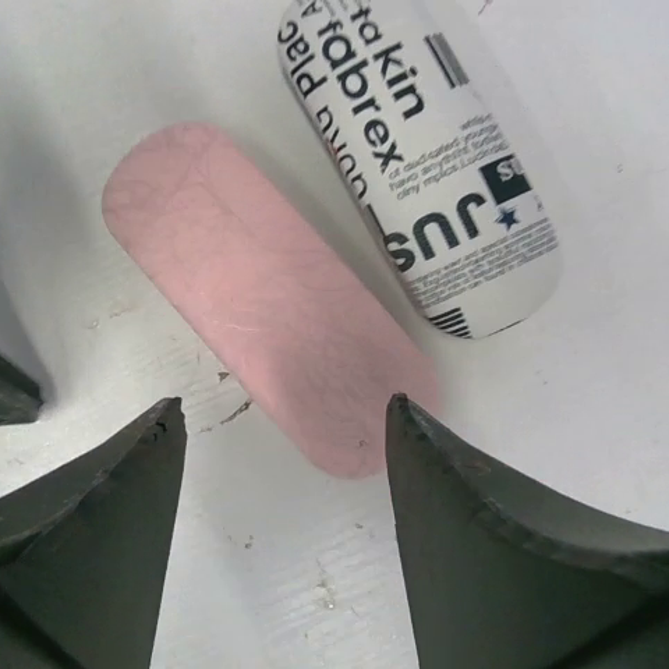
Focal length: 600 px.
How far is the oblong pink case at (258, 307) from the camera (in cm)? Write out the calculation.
True span ≈ 6.2 cm
Edges: (211, 348), (328, 247)
Span in the image = √((328 - 211)² + (348 - 247)²) = 155 px
Depth = focal length · true span / span in the image = 600 · 6.2 / 155 = 24.0 cm
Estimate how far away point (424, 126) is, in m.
0.226
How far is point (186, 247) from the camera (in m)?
0.241
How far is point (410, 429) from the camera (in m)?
0.119
